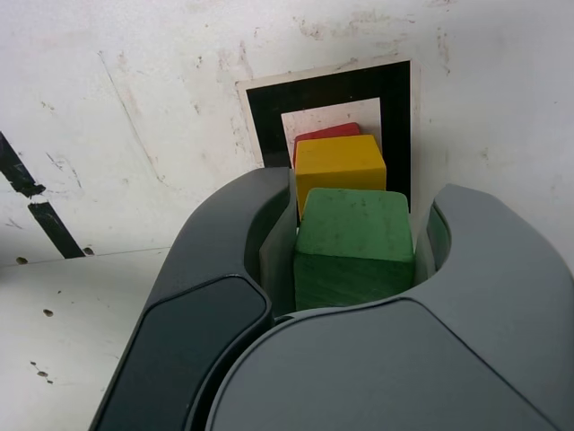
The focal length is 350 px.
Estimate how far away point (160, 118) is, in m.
0.225
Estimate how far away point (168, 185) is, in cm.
25.4
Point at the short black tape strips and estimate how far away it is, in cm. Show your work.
Position in the image: (36, 211)
Opposite edges: (36, 203), (74, 257)
Span in pixels = √((74 - 36)² + (257 - 203)²) = 66 px
True span ≈ 5.4 cm
Depth = focal length × true span / span in pixels = 350 × 5.4 / 66 = 28.6 cm
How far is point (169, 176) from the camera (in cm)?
25.0
